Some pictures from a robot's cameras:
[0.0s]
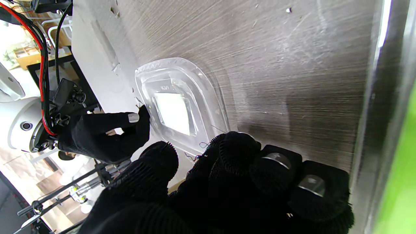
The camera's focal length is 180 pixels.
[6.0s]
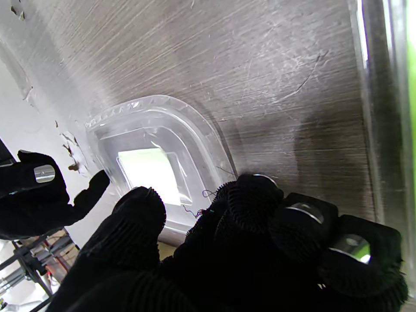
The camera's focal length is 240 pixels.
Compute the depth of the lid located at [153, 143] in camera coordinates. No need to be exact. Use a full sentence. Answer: The lid located at [153, 143] appears at a camera distance of 186 millimeters.
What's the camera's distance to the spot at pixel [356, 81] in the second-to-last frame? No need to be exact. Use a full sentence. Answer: Looking through the camera, the spot at pixel [356, 81] in the second-to-last frame is about 77 millimeters away.
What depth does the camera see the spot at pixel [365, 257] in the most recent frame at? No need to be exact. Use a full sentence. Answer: The spot at pixel [365, 257] in the most recent frame has a depth from the camera of 74 millimeters.
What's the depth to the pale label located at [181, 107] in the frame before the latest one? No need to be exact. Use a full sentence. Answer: The estimated depth of the pale label located at [181, 107] in the frame before the latest one from the camera is 213 millimeters.
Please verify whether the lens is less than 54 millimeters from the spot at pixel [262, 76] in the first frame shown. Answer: Nope
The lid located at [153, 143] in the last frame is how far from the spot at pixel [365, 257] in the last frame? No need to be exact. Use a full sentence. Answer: Between the spot at pixel [365, 257] in the last frame and the lid located at [153, 143] in the last frame, the distance is 152 millimeters.
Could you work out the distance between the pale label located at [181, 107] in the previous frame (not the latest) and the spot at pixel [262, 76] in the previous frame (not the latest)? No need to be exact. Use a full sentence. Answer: A string stretched from the pale label located at [181, 107] in the previous frame (not the latest) to the spot at pixel [262, 76] in the previous frame (not the latest) would measure 120 millimeters.
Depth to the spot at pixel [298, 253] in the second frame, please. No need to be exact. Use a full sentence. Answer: The spot at pixel [298, 253] in the second frame has a depth from the camera of 82 millimeters.
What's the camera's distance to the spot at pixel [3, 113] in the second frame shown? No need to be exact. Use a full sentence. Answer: The distance from the camera to the spot at pixel [3, 113] in the second frame shown is 471 millimeters.
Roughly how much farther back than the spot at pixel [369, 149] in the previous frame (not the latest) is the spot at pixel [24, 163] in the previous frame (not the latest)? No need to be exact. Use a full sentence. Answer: Subtracting the depth of the spot at pixel [369, 149] in the previous frame (not the latest) from that of the spot at pixel [24, 163] in the previous frame (not the latest) gives 2309 millimeters.
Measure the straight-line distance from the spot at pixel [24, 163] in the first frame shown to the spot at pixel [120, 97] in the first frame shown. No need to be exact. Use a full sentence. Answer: Taking depth into account, the spot at pixel [24, 163] in the first frame shown and the spot at pixel [120, 97] in the first frame shown are 3063 millimeters apart.
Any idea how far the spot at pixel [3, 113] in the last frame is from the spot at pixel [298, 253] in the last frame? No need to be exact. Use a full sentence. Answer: The distance of the spot at pixel [3, 113] in the last frame from the spot at pixel [298, 253] in the last frame is about 600 millimeters.
